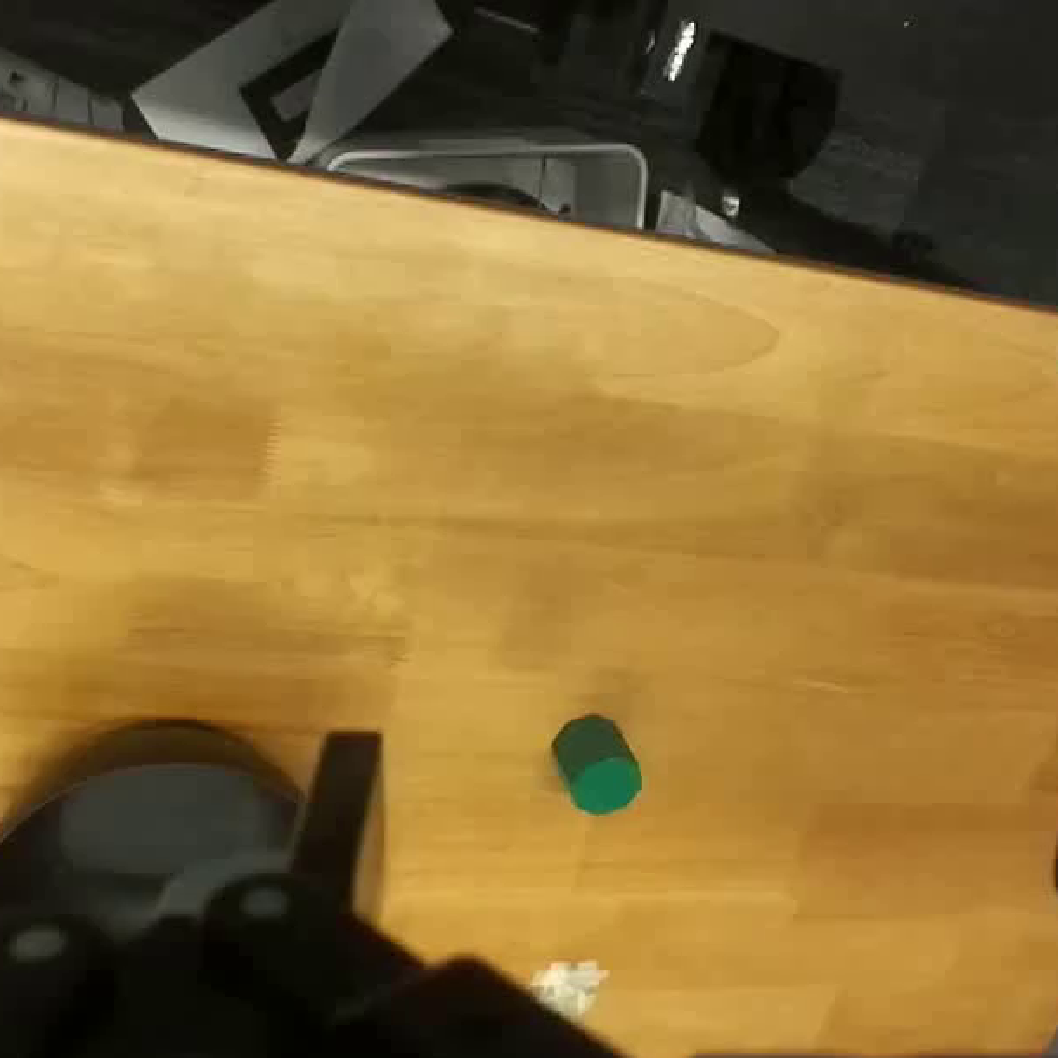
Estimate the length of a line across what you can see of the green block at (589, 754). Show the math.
True size ≈ 5.4 cm
Edge pixels: (571, 720), (621, 811)
Size in pixels = √((621 - 571)² + (811 - 720)²) = 104 px
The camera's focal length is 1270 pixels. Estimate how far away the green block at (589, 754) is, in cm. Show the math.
Distance = focal length × true size / size in pixels = 1270 × 5.4 / 104 = 65.9 cm
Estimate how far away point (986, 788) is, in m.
0.777
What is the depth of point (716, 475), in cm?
61.7
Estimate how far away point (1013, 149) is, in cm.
138.2
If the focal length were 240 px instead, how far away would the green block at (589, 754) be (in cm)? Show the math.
Distance = focal length × true size / size in pixels = 240 × 5.4 / 104 = 12.5 cm
